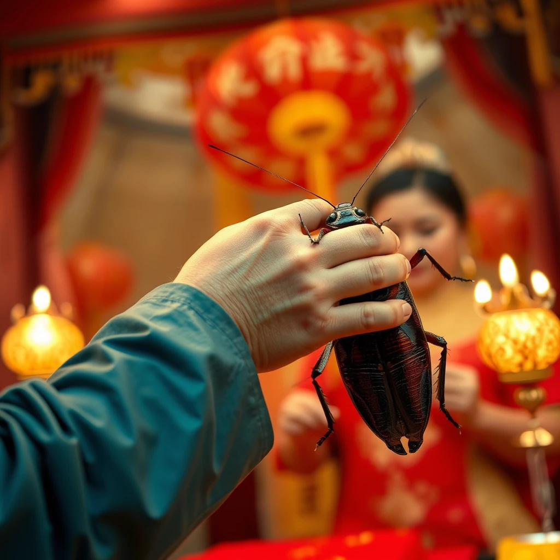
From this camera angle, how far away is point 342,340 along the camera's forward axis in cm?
59

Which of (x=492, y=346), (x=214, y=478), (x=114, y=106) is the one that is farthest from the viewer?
(x=114, y=106)

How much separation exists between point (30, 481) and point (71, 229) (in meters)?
4.52

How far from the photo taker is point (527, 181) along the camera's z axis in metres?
4.24

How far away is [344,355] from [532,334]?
454 mm

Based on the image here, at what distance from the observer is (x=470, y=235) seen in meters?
1.88

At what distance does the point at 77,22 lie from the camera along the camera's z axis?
294 cm

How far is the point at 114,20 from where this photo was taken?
291 cm

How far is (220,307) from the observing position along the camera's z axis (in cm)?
52

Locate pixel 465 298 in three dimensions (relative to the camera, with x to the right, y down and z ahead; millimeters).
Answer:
(518, 53, 1703)

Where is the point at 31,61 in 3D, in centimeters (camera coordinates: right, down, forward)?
(-123, -108, 302)

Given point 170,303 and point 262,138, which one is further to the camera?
point 262,138

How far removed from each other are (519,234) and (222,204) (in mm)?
1558

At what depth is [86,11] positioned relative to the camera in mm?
2953

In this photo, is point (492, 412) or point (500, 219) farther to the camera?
point (500, 219)

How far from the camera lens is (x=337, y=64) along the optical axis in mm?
1748

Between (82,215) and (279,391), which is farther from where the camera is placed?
(82,215)

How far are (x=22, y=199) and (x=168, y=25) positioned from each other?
110cm

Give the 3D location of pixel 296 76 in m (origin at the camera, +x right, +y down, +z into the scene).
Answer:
(0.05, -0.58, 1.74)

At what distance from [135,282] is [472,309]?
10.9ft

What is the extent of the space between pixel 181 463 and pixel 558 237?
2422mm

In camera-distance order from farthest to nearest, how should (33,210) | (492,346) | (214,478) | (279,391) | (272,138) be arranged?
(33,210) > (279,391) > (272,138) > (492,346) > (214,478)

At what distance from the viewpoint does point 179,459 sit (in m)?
0.45
